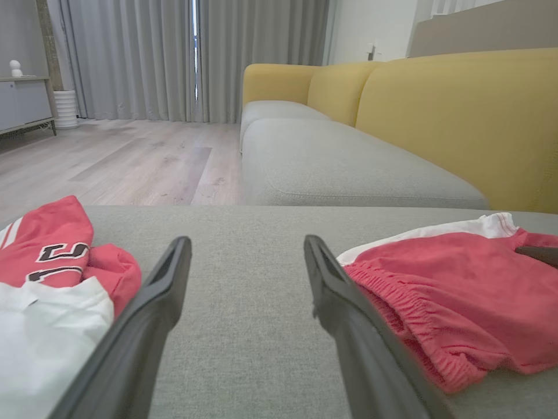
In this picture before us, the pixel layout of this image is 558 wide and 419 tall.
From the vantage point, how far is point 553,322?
21.0 cm

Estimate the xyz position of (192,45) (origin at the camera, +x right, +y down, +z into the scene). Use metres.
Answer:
(-0.981, -1.858, 3.166)

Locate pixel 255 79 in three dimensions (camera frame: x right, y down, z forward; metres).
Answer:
(-0.222, -1.198, 2.656)

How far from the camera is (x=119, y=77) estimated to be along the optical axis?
10.352 feet

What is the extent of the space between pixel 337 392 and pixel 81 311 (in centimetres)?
16.7

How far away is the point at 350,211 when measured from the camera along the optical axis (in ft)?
1.510

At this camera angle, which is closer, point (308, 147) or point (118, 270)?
point (118, 270)

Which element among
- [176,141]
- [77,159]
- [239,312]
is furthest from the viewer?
[176,141]

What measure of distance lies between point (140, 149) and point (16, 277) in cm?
216.9

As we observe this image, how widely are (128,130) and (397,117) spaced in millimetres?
2558

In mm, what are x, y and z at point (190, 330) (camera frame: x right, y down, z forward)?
(-69, 95, 213)

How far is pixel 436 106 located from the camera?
1.012 m

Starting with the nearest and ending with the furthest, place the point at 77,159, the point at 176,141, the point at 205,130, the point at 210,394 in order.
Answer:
the point at 210,394
the point at 77,159
the point at 176,141
the point at 205,130

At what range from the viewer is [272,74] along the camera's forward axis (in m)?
2.635

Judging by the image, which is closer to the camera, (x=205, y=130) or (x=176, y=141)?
(x=176, y=141)

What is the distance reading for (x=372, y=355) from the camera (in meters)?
0.069

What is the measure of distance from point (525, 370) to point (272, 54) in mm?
3665

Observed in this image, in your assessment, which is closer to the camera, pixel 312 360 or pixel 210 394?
pixel 210 394

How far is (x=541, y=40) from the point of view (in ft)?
3.251

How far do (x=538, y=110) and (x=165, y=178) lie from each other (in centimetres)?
154.0

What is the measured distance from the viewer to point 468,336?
19.5 centimetres

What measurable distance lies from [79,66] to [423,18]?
134.38 inches

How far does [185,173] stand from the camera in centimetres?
170.6
